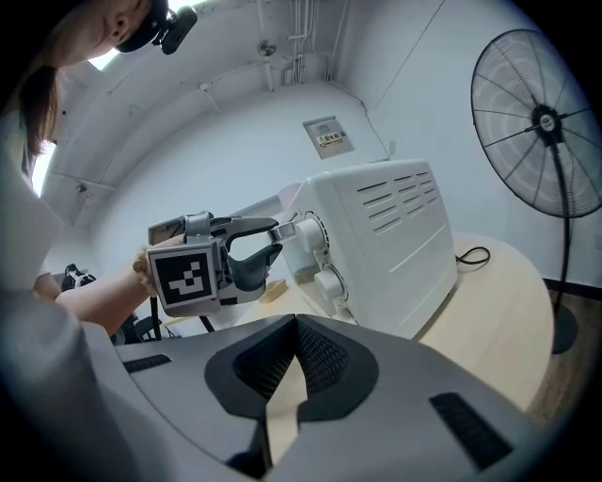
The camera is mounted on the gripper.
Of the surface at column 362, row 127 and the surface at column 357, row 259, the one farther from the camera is the surface at column 362, row 127.
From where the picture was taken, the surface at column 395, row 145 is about 1.19 metres away.
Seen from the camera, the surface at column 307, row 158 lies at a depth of 1.32 metres.
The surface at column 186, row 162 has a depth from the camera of 1.24 metres.
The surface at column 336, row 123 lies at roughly 1.33 metres from the camera.
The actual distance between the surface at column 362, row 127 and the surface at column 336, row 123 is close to 0.33 metres.
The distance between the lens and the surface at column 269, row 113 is 1.28 metres.
